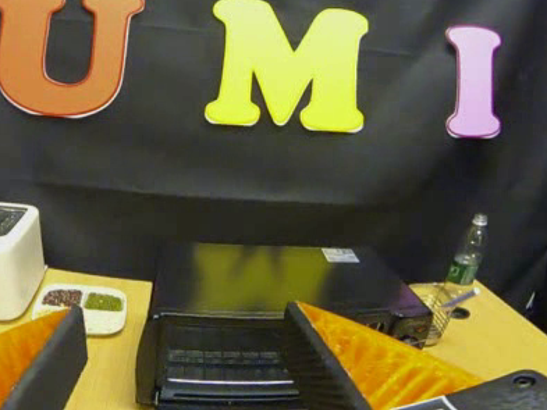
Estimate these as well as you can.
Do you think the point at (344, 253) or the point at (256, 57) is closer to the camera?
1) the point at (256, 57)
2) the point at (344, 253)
2

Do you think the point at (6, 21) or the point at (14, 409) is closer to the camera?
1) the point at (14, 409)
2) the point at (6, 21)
1

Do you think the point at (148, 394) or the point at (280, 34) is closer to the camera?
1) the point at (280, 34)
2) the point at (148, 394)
2

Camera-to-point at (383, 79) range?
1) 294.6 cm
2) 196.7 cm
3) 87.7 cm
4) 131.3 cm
3

